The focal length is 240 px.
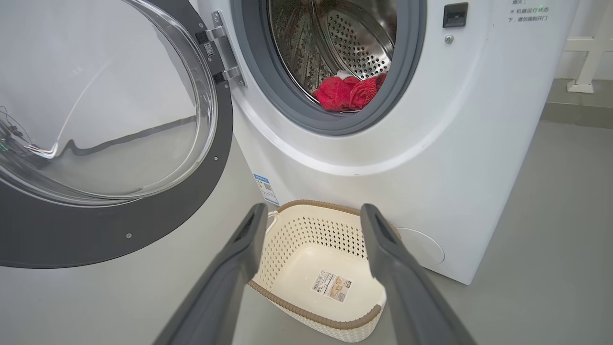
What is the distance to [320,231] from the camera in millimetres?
576

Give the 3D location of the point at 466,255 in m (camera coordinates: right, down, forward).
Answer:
(0.269, 0.140, 0.392)

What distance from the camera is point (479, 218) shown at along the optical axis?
13.13 inches

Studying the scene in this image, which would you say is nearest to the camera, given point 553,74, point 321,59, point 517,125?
point 553,74

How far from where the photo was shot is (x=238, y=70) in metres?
0.48

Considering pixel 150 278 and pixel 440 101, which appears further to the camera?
pixel 150 278

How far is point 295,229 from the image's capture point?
1.909 feet

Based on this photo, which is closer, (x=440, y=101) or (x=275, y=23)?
(x=440, y=101)

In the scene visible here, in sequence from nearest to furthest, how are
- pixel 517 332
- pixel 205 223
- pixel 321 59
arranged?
pixel 517 332
pixel 321 59
pixel 205 223

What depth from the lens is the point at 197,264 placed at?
2.107 feet

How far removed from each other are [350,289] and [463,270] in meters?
0.22

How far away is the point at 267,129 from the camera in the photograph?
542mm

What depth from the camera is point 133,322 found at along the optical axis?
0.54 m

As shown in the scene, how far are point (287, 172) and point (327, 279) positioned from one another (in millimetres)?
260

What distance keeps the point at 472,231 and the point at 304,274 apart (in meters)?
0.35

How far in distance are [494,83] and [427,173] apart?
5.68 inches

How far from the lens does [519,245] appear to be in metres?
0.48

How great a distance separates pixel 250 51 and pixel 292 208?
341mm

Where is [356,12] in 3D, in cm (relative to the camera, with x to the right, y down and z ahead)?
(12.5, -40.6, 58.6)

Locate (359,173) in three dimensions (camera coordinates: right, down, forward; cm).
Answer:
(9.8, 0.2, 43.0)

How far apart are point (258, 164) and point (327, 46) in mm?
371

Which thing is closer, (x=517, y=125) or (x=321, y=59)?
(x=517, y=125)

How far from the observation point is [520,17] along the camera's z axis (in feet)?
0.63
